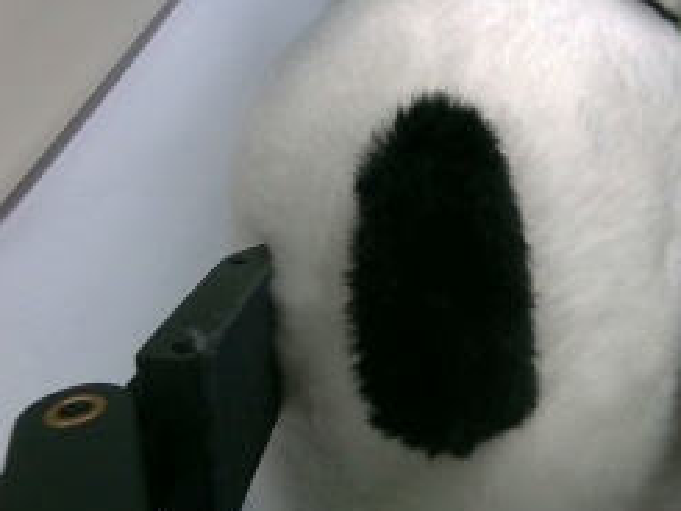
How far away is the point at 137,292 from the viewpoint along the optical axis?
0.24m

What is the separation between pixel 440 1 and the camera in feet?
0.27

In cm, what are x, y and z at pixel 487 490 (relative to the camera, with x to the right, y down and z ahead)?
(1.9, 3.0, 7.6)

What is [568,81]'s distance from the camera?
0.08 m

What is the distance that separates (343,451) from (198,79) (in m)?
0.25

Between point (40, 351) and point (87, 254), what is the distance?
4.1 centimetres

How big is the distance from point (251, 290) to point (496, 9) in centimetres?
5.1

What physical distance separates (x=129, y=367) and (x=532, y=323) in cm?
17.8

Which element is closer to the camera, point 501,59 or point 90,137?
point 501,59

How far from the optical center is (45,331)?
229mm

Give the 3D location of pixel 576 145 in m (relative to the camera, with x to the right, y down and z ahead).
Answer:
(0.031, -0.014, 0.075)

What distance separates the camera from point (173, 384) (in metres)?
0.07

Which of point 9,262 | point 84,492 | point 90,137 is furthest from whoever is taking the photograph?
point 90,137

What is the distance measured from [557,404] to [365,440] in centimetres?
2.6

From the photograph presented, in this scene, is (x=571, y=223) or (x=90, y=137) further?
(x=90, y=137)

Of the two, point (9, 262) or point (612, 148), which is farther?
point (9, 262)

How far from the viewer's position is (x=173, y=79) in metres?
0.30

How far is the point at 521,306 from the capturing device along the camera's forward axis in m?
0.07

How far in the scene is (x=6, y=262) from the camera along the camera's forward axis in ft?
0.81

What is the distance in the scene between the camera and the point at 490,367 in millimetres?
74

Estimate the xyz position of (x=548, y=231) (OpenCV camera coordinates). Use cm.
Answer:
(2.6, -0.3, 7.3)

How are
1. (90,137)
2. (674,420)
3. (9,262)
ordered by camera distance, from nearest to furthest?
(674,420), (9,262), (90,137)

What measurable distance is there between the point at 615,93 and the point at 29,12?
228 mm
